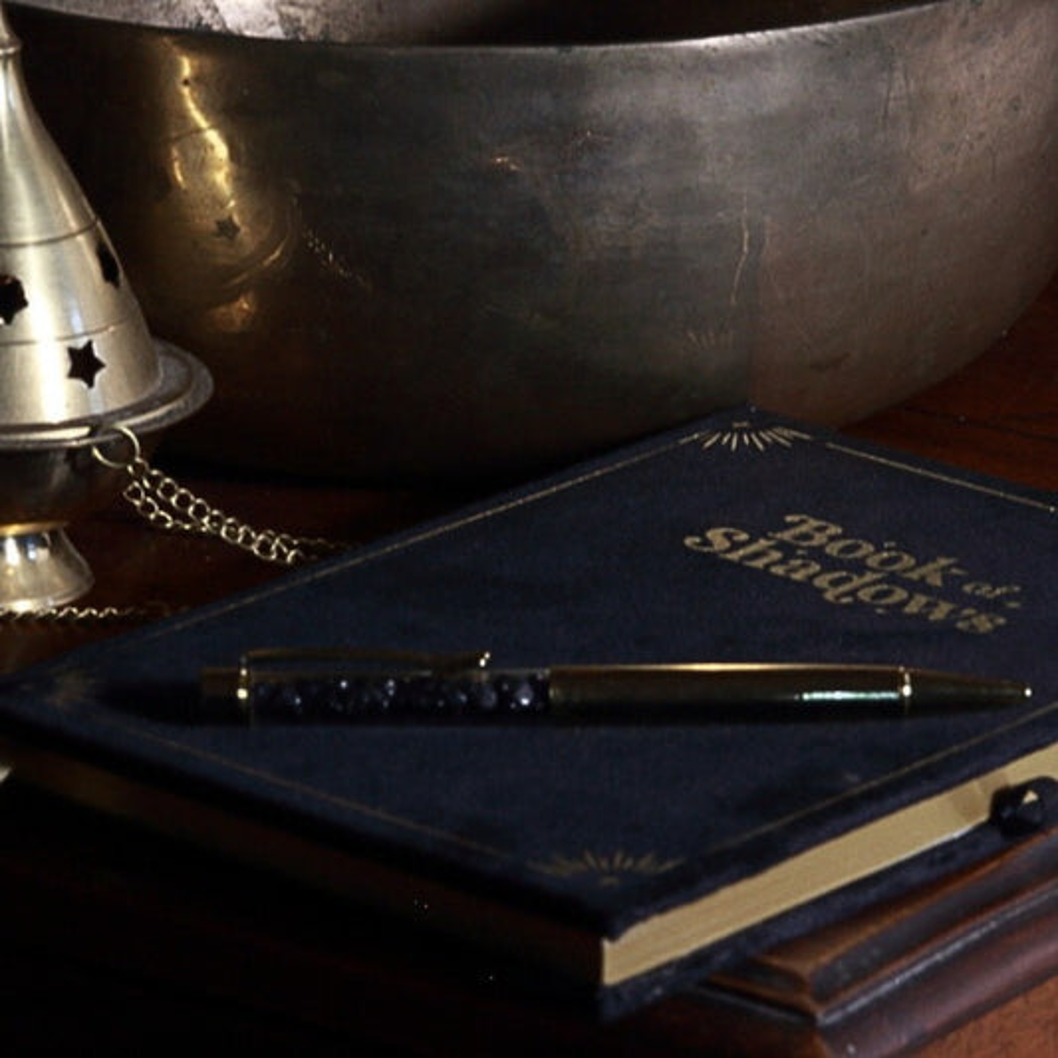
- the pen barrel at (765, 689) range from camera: 71.4 cm.
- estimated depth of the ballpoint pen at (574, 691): 71.4 cm.
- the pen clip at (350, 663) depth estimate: 73.1 cm.
